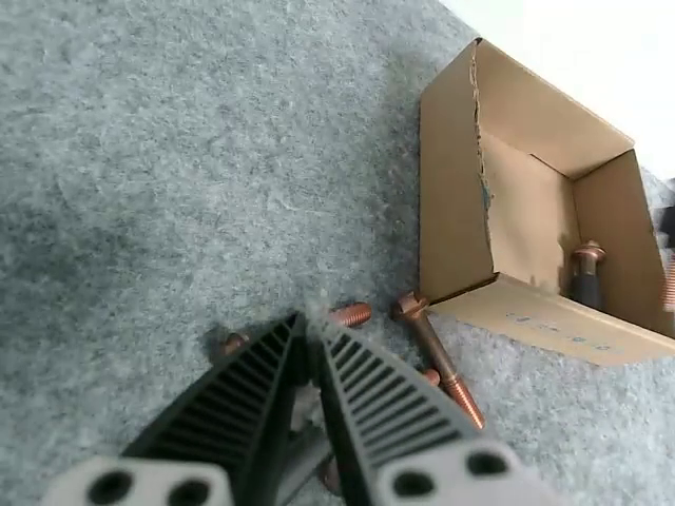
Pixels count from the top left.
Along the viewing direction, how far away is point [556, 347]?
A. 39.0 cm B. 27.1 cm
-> B
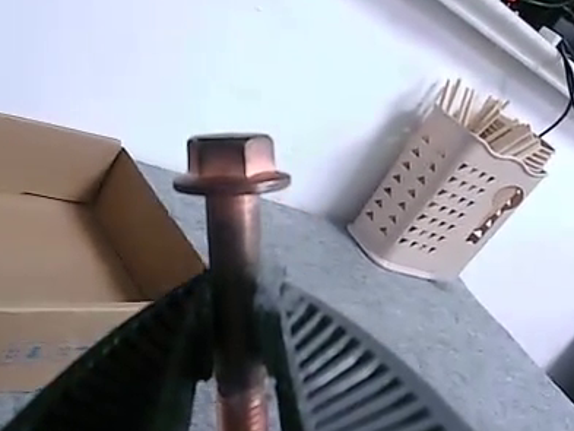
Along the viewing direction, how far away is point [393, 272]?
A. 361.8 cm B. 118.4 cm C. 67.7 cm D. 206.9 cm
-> C
